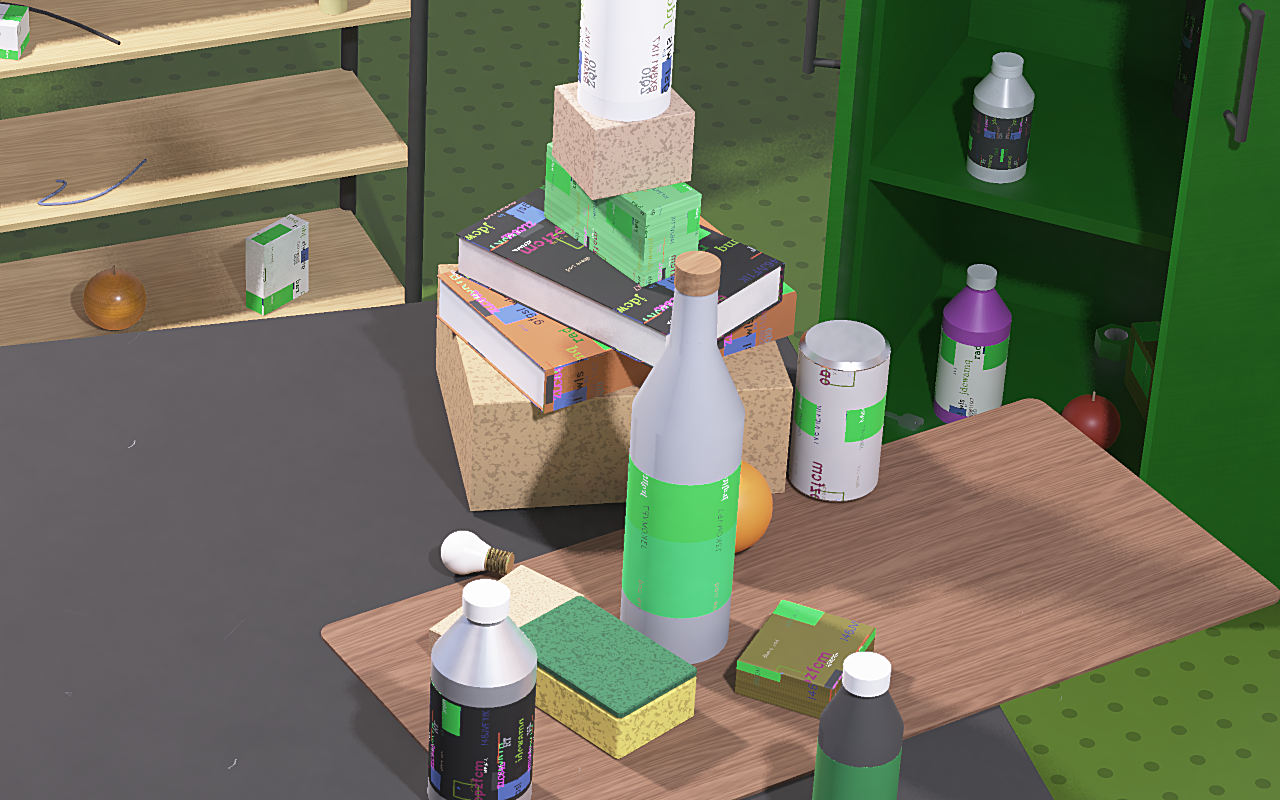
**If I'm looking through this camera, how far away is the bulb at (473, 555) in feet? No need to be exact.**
9 ft

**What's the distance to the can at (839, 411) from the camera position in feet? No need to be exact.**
10 ft

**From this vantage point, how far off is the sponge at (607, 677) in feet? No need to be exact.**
9 ft

